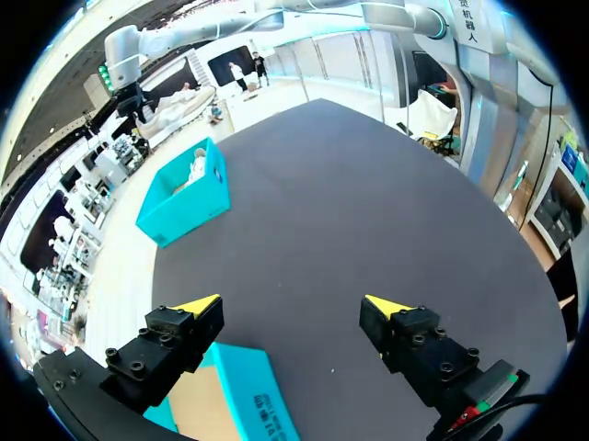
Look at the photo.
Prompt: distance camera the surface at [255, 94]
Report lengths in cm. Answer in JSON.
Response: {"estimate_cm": 542.7}

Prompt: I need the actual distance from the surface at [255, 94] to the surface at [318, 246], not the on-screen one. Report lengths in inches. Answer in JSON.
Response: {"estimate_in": 270.3}

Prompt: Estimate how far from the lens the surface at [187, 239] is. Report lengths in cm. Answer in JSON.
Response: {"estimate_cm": 54.7}

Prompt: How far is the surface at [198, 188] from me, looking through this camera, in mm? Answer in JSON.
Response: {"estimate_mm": 480}

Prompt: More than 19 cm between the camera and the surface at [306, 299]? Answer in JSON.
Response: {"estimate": true}

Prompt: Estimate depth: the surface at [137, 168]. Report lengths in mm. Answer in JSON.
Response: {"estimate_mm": 5000}

